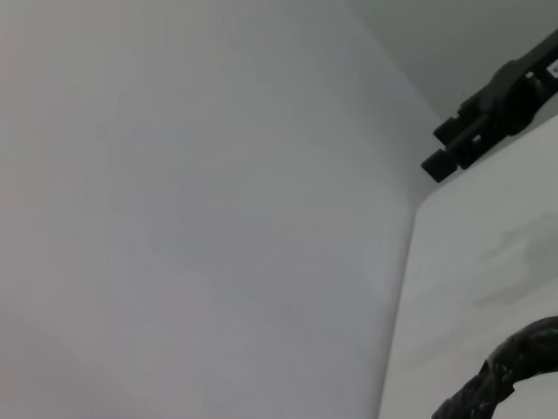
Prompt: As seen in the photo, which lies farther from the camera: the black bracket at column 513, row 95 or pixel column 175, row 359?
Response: the black bracket at column 513, row 95

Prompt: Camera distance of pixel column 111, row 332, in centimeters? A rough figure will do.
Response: 39 cm

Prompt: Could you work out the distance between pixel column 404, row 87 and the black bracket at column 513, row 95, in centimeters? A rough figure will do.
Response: 43 cm

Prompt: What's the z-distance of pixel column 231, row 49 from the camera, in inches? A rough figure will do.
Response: 25 in

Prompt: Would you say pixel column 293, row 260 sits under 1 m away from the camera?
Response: yes

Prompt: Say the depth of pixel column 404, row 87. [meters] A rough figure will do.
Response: 0.90 m

